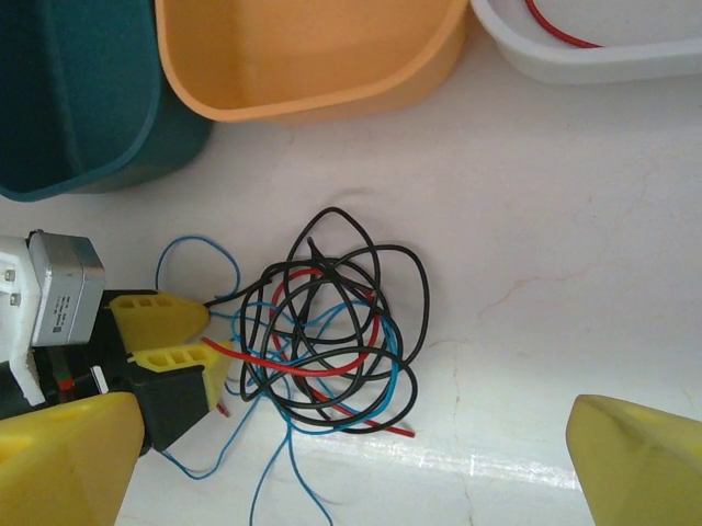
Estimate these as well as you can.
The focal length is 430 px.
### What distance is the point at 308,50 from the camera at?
It's roughly 26.5 centimeters from the lens.

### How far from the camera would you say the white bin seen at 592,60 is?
16.3 centimeters.

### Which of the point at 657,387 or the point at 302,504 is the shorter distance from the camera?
The point at 657,387 is closer.

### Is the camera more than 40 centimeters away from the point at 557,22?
No.

